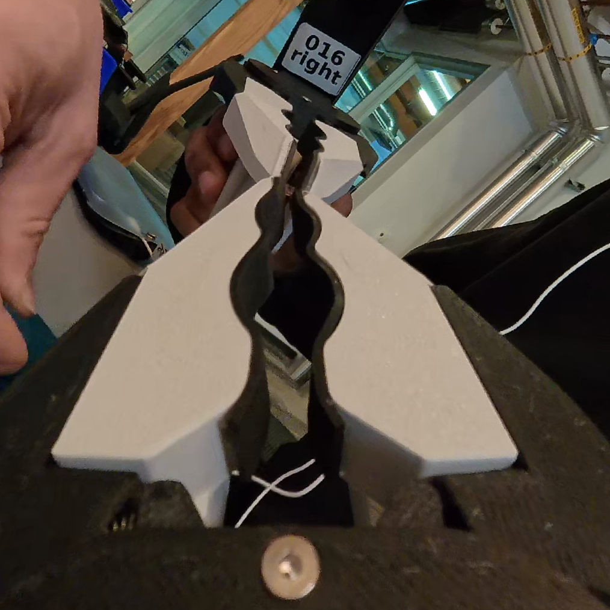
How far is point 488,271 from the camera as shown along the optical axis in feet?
1.23

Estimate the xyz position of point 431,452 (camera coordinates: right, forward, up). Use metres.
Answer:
(0.017, 0.069, -0.019)

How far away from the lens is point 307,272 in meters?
0.34

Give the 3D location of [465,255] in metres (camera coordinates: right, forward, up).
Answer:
(0.135, 0.404, 0.045)

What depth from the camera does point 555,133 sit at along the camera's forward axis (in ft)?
9.86

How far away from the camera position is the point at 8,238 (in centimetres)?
15.1

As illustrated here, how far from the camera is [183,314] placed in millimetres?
88

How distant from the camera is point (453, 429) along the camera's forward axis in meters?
0.07

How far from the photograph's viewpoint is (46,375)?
0.08 meters

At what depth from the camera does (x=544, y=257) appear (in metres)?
0.32

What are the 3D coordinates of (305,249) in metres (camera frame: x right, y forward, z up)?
(0.000, 0.123, 0.015)

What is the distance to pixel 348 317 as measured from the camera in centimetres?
8.9
